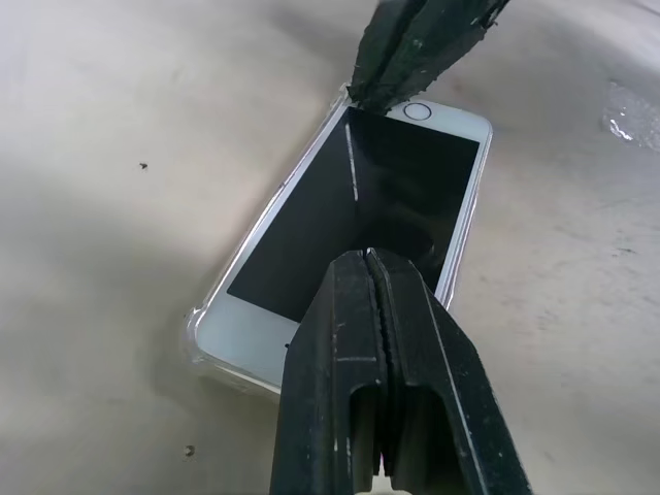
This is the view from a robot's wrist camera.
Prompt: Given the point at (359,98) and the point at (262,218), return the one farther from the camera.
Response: the point at (359,98)

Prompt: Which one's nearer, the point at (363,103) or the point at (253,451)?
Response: the point at (253,451)

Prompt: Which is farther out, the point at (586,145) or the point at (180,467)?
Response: the point at (586,145)

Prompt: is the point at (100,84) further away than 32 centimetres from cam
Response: no

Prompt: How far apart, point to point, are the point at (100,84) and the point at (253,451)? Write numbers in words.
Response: fourteen centimetres

